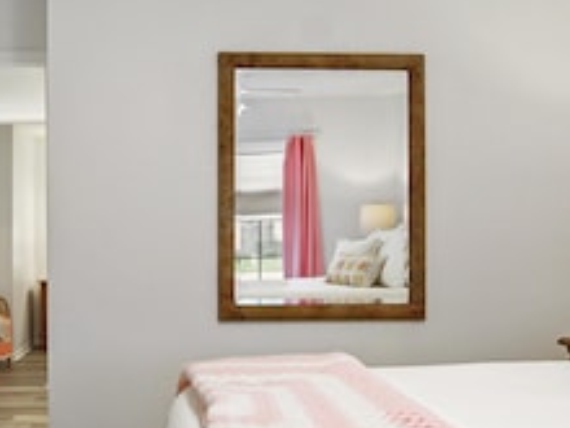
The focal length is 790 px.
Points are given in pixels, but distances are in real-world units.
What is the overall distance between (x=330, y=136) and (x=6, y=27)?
1.68 meters

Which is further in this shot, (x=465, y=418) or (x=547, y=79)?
(x=547, y=79)

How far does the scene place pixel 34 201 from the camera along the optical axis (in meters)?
7.68

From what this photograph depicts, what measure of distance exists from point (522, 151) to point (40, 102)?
312 cm

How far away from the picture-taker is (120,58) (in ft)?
10.6

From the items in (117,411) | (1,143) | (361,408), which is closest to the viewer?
(361,408)

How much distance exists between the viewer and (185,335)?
128 inches

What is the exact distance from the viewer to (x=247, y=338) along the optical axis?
3.32 m

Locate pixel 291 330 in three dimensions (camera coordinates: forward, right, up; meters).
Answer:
(3.37, 0.01, -0.49)

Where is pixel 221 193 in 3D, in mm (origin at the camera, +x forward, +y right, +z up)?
(3287, -277, 88)

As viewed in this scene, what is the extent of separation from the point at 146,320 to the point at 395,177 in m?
1.22

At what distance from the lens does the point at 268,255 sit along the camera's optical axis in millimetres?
3347

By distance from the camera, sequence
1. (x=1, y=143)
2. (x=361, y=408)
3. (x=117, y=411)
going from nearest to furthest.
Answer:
1. (x=361, y=408)
2. (x=117, y=411)
3. (x=1, y=143)

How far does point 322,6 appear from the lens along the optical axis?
341cm

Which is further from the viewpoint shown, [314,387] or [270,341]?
[270,341]

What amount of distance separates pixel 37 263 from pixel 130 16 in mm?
5120

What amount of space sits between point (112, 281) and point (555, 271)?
1906 mm

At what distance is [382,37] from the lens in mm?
3459

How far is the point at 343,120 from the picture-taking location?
135 inches

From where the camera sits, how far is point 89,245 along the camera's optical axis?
3202 mm

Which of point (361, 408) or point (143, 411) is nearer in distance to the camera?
point (361, 408)

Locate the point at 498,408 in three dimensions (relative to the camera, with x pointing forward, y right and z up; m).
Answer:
(1.76, 0.44, -0.41)

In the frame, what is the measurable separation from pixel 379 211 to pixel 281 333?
0.67 meters
